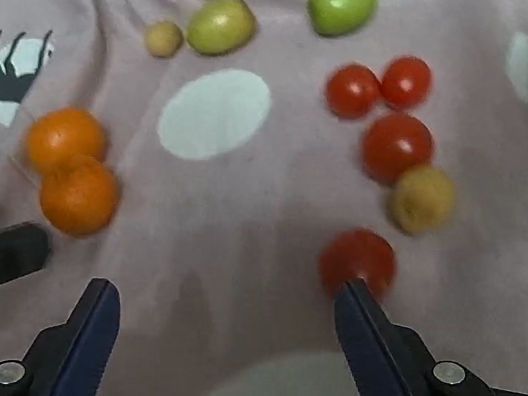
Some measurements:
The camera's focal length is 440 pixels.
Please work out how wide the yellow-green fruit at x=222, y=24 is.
4 centimeters

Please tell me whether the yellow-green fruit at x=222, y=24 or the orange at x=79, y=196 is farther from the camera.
The yellow-green fruit

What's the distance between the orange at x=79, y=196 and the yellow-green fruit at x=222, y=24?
14 centimeters

